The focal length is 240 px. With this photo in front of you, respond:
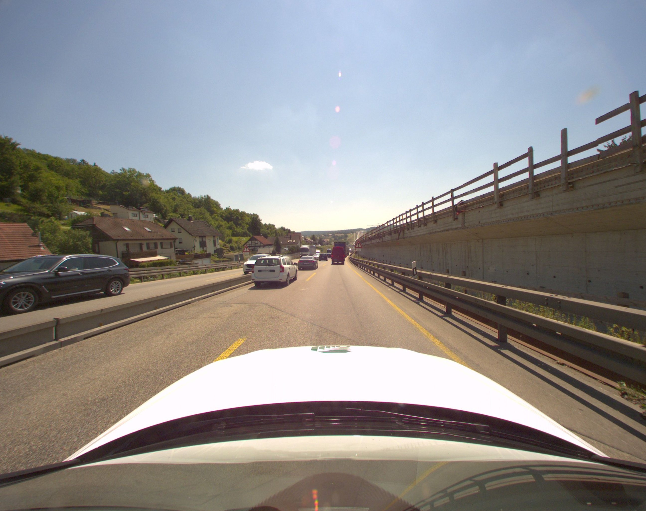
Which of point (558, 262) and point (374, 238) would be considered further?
point (374, 238)

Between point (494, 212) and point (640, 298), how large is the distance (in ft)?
15.9

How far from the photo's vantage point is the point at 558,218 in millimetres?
7423

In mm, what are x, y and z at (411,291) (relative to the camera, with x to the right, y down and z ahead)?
(3690, 1617, 10581)

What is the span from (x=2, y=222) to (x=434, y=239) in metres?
56.7

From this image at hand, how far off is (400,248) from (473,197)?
1645 centimetres

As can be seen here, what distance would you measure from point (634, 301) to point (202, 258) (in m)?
62.4

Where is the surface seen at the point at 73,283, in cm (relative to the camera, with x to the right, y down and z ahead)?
(-859, 96, 816)

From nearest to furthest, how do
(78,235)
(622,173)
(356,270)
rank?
(622,173), (356,270), (78,235)

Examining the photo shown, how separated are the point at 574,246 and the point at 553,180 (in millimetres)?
2278

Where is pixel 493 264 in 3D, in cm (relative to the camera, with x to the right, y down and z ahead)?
(804, 52, 1169)

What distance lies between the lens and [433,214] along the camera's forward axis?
50.3 feet

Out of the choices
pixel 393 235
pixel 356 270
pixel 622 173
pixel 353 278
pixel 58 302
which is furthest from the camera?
pixel 393 235

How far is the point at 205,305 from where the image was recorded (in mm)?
7523

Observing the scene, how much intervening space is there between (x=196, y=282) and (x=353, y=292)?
10.7 meters

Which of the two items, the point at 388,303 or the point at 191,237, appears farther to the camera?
the point at 191,237

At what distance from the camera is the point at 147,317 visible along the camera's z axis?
239 inches

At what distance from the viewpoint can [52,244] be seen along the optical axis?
32833 millimetres

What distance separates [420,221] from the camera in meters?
18.1

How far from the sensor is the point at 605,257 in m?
6.96

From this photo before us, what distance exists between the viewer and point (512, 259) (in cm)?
1051

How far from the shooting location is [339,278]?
604 inches

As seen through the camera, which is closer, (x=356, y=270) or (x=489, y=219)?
(x=489, y=219)
